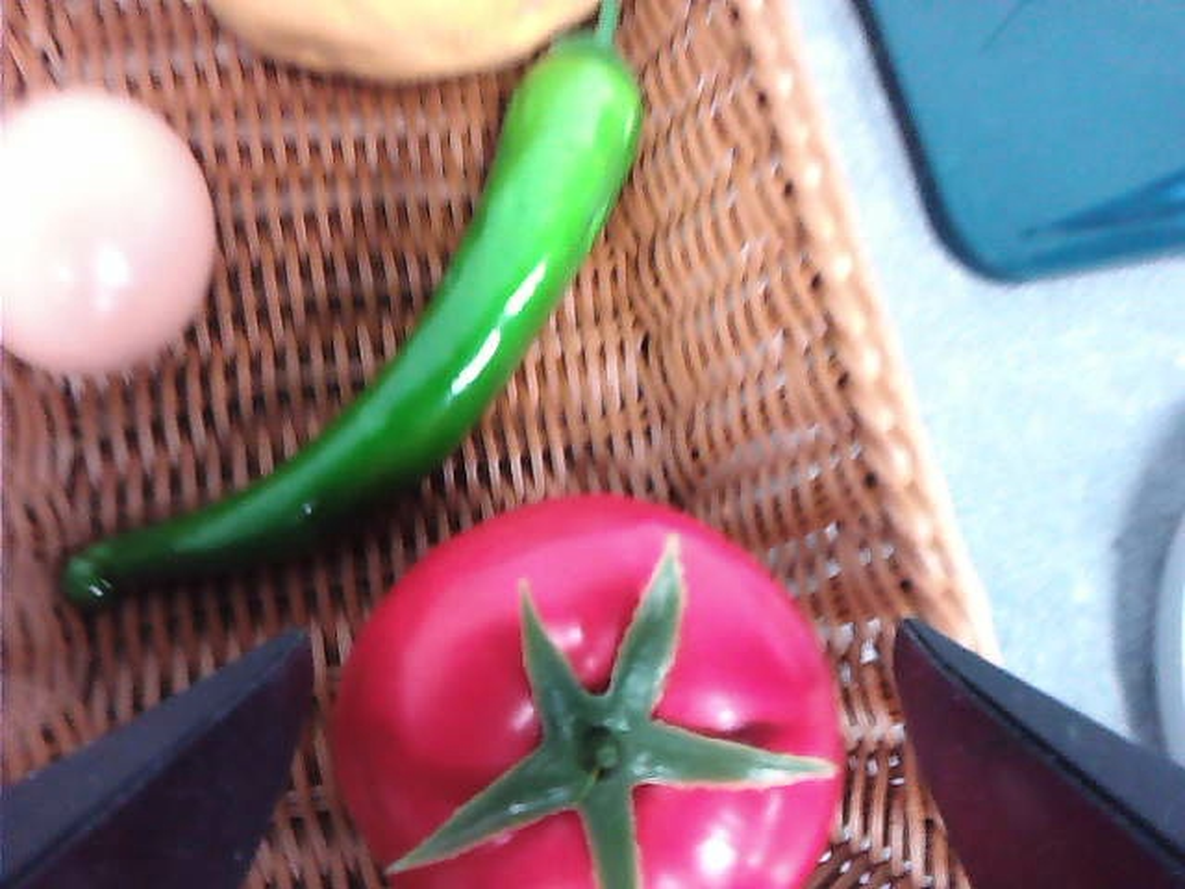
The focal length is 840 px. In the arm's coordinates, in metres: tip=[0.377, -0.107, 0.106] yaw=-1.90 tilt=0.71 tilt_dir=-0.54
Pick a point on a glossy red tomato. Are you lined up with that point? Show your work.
Glossy red tomato: at (589, 712)
Spot straight below the gripper: (612, 647)
Error right in the picture ≈ -0.003 m
Error up in the picture ≈ -0.010 m
Picture right, in the arm's axes = (cos(yaw), sin(yaw)) = (cos(-1.90), sin(-1.90)) = (-0.323, -0.946)
Picture up, in the arm's axes = (-sin(yaw), cos(yaw)) = (0.946, -0.323)
Move = error right * picture right + error up * picture up = -0.003 * (-0.323, -0.946) + (-0.010) * (0.946, -0.323) = (-0.008, 0.006) m
Target = tip + move = (0.377, -0.107) + (-0.008, 0.006) = (0.369, -0.101) m
Length of the move = sqrt((-0.008)^2 + 0.006^2) = 0.010 m
Lined up (within 0.02 m)? 0.010 < 0.02, so yes
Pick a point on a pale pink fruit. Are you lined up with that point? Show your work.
Pale pink fruit: at (99, 230)
Spot straight below the gripper: (612, 647)
Error right in the picture ≈ -0.092 m
Error up in the picture ≈ 0.077 m
Picture right, in the arm's axes = (cos(yaw), sin(yaw)) = (cos(-1.90), sin(-1.90)) = (-0.323, -0.946)
Picture up, in the arm's axes = (-sin(yaw), cos(yaw)) = (0.946, -0.323)
Move = error right * picture right + error up * picture up = -0.092 * (-0.323, -0.946) + 0.077 * (0.946, -0.323) = (0.103, 0.062) m
Target = tip + move = (0.377, -0.107) + (0.103, 0.062) = (0.480, -0.045) m
Length of the move = sqrt(0.103^2 + 0.062^2) = 0.120 m
Lined up (within 0.02 m)? 0.120 >= 0.02, so no
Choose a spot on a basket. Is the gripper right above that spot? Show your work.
Basket: at (778, 354)
Spot straight below the gripper: (612, 647)
Error right in the picture ≈ 0.043 m
Error up in the picture ≈ 0.064 m
Picture right, in the arm's axes = (cos(yaw), sin(yaw)) = (cos(-1.90), sin(-1.90)) = (-0.323, -0.946)
Picture up, in the arm's axes = (-sin(yaw), cos(yaw)) = (0.946, -0.323)
Move = error right * picture right + error up * picture up = 0.043 * (-0.323, -0.946) + 0.064 * (0.946, -0.323) = (0.047, -0.061) m
Target = tip + move = (0.377, -0.107) + (0.047, -0.061) = (0.424, -0.168) m
Length of the move = sqrt(0.047^2 + (-0.061)^2) = 0.077 m
Lined up (within 0.02 m)? 0.077 >= 0.02, so no
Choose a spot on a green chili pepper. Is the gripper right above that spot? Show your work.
Green chili pepper: at (428, 354)
Spot straight below the gripper: (612, 647)
Error right in the picture ≈ -0.031 m
Error up in the picture ≈ 0.063 m
Picture right, in the arm's axes = (cos(yaw), sin(yaw)) = (cos(-1.90), sin(-1.90)) = (-0.323, -0.946)
Picture up, in the arm's axes = (-sin(yaw), cos(yaw)) = (0.946, -0.323)
Move = error right * picture right + error up * picture up = -0.031 * (-0.323, -0.946) + 0.063 * (0.946, -0.323) = (0.070, 0.009) m
Target = tip + move = (0.377, -0.107) + (0.070, 0.009) = (0.447, -0.098) m
Length of the move = sqrt(0.070^2 + 0.009^2) = 0.071 m
Lined up (within 0.02 m)? 0.071 >= 0.02, so no
